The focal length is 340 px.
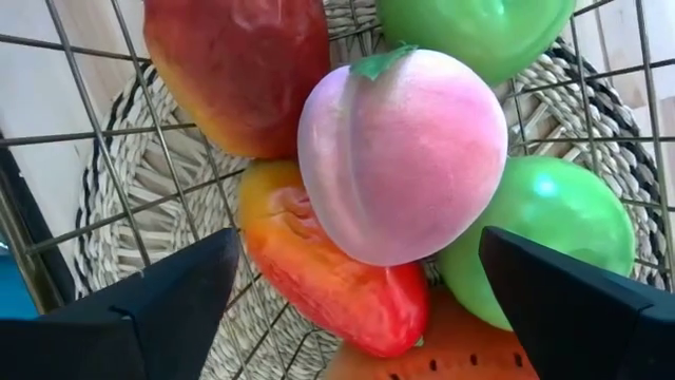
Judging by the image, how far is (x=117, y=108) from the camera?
208 mm

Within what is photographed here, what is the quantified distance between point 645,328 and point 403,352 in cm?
11.4

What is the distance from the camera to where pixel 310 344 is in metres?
0.231

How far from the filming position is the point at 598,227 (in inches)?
5.35

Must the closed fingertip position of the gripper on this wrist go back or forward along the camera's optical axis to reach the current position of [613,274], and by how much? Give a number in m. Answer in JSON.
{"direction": "back", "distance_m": 0.037}

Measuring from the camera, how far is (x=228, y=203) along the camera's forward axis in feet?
0.707

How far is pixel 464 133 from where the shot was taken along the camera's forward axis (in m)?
0.107

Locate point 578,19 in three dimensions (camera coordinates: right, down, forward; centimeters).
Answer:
(13.5, -9.3, 19.0)

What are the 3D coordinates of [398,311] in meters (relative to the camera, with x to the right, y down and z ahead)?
(0.027, 0.054, 0.149)

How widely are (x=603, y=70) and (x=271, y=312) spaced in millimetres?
247

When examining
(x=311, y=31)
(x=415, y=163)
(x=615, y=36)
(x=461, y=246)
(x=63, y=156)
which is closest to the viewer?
(x=415, y=163)

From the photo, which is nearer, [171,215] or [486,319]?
[486,319]

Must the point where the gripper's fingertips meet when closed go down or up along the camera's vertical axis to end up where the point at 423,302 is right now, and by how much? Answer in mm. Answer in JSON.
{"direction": "down", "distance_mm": 34}

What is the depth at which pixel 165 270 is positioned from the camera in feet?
0.249

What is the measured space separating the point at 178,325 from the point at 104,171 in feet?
0.604

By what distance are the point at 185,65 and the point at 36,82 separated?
16.6cm

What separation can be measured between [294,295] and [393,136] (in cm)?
8.2

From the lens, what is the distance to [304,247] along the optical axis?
149 mm

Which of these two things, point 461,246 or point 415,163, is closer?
point 415,163

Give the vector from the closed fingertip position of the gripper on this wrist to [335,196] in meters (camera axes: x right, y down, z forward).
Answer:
(-0.010, -0.015, 0.009)

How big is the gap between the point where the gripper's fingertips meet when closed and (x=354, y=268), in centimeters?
4.2

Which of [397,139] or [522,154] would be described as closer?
[397,139]

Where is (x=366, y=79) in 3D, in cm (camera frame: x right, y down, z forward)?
(1.0, -3.5, 11.2)

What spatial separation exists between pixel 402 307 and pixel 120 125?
0.632 ft

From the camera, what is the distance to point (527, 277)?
0.085m

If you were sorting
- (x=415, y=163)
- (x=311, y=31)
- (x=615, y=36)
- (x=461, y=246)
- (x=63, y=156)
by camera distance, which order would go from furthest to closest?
(x=63, y=156) → (x=615, y=36) → (x=461, y=246) → (x=311, y=31) → (x=415, y=163)

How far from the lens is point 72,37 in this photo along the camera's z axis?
20.7 cm
